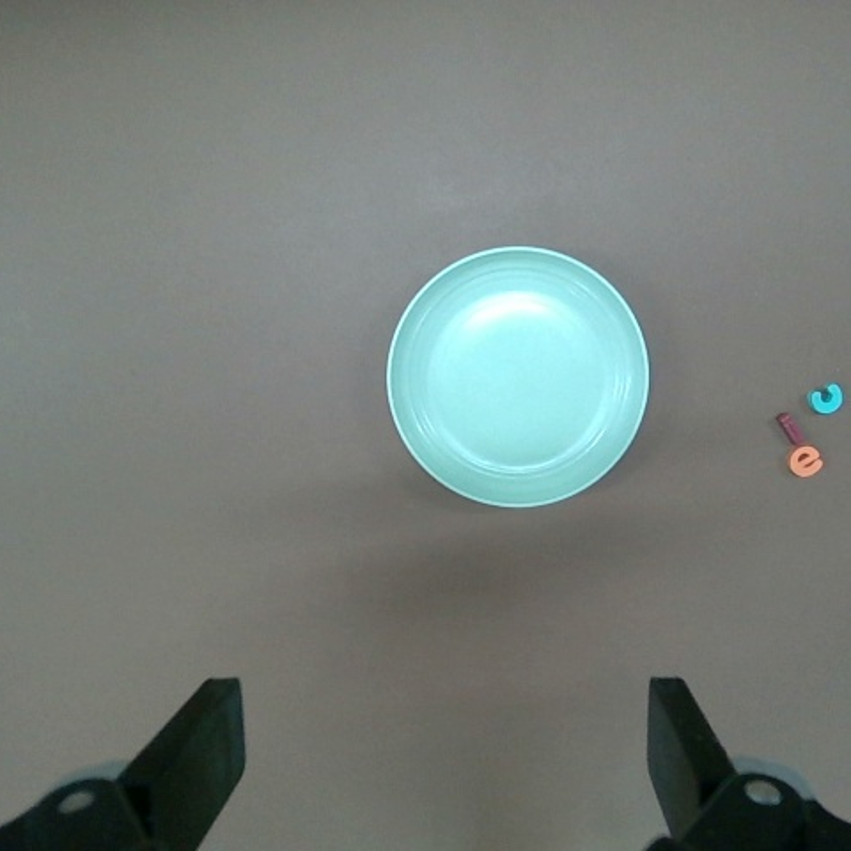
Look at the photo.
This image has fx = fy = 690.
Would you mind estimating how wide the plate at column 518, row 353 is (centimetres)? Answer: 19.6 cm
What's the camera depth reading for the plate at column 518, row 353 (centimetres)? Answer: 53.3 cm
